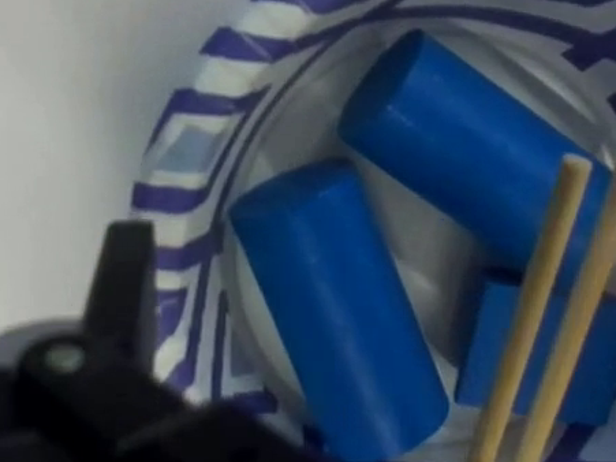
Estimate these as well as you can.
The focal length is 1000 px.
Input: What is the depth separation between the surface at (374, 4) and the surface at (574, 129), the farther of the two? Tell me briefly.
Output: The surface at (574, 129) is farther by 41 mm.
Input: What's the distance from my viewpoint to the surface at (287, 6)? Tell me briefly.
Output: About 182 mm from the camera.
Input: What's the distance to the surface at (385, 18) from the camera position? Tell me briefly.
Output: It's about 225 mm away.
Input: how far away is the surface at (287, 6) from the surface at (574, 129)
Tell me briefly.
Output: 97 mm
